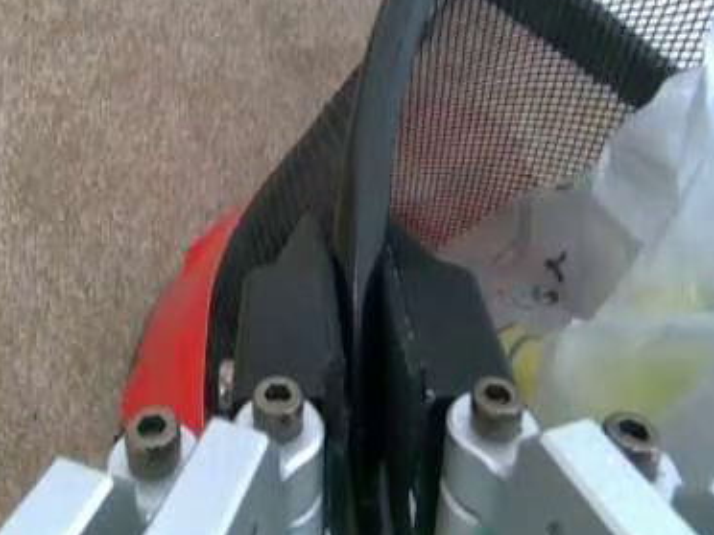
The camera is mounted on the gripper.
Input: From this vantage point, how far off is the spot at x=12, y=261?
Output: Approx. 30.9 centimetres.
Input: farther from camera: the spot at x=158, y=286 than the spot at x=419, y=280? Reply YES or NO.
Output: YES.
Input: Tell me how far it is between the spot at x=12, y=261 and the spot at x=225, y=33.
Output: Approx. 16.9 centimetres.
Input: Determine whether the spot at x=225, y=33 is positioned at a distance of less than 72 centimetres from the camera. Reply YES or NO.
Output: YES.
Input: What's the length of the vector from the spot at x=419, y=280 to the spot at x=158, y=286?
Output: Approx. 26.6 centimetres.
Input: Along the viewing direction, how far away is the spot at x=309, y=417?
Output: Approx. 9.2 centimetres.
